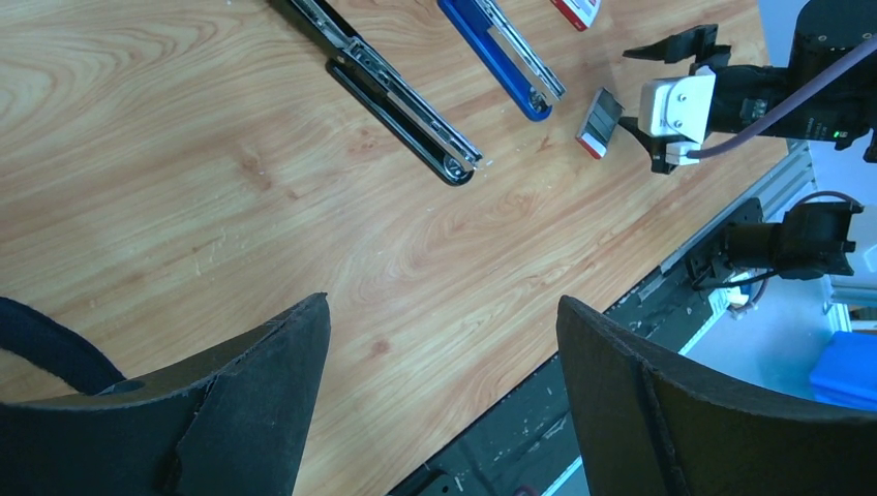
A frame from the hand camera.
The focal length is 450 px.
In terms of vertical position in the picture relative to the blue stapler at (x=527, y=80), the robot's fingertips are further down.
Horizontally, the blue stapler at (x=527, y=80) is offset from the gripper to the right.
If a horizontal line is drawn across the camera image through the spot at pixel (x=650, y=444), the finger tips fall above it.
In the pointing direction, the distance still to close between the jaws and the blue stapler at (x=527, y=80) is 32 centimeters.
